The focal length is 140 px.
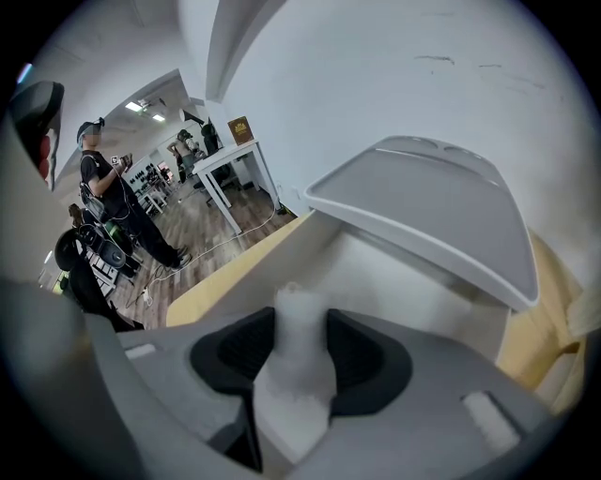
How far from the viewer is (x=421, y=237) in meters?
0.08

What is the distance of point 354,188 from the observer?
0.13m

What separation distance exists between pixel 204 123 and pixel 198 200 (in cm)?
167.6

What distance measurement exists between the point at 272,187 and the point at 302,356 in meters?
1.55

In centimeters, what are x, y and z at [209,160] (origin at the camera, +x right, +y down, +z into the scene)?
(-86.3, -76.0, 108.5)

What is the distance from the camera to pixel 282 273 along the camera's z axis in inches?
5.51

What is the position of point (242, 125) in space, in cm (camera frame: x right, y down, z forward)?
(-53.2, -105.1, 100.6)

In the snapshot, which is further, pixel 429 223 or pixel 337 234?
pixel 337 234

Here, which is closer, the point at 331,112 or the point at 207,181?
the point at 331,112

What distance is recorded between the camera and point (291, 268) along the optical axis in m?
0.15

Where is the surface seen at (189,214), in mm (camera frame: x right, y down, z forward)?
(-2207, -536, 2320)

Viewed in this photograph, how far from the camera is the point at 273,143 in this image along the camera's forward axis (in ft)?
2.89

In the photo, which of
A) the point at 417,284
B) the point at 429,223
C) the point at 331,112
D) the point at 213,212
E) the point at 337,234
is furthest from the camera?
the point at 213,212

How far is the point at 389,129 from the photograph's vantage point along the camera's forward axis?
0.915 ft

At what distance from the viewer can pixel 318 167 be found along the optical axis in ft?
2.12

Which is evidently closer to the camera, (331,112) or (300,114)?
(331,112)

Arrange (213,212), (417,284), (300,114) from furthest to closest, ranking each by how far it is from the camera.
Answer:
(213,212), (300,114), (417,284)

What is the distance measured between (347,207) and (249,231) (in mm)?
1519

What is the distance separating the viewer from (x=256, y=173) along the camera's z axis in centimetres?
167.7

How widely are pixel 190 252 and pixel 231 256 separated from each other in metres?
0.74

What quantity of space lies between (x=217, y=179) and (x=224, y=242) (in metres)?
1.37

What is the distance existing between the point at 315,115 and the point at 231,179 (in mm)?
2584

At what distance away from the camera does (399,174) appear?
0.13 m
